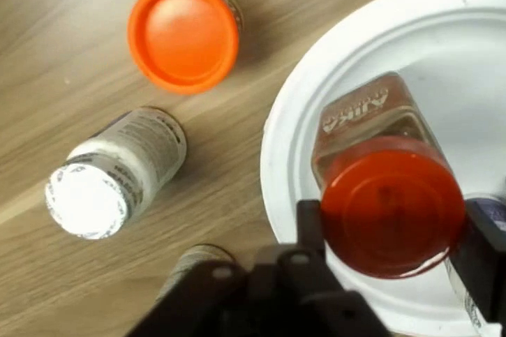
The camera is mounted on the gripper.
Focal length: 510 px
Prompt: Edge to edge, how wide is the red cap located at (395,199)? A rough figure will do. Reply in plain English.
Response: The real width of the red cap located at (395,199) is roughly 4 cm.

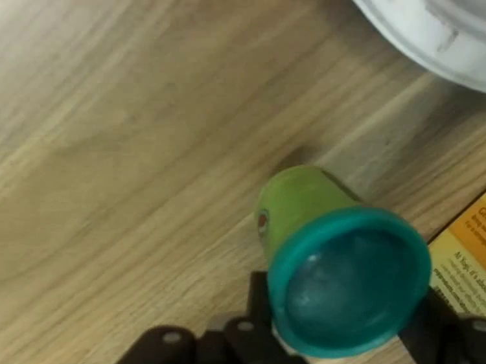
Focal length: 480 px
Prompt: Edge to edge, how wide is the teal lid located at (351,285)? A rough figure will do. Reply in plain English.
Response: The real width of the teal lid located at (351,285) is roughly 5 cm.

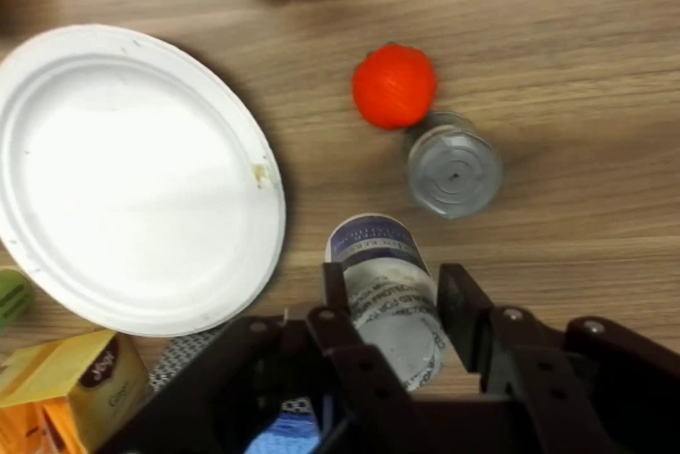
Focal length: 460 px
Prompt: Edge to edge, how wide is the white plate located at (124,190)? A rough figure will do. Reply in plain English.
Response: The real width of the white plate located at (124,190) is roughly 22 cm.

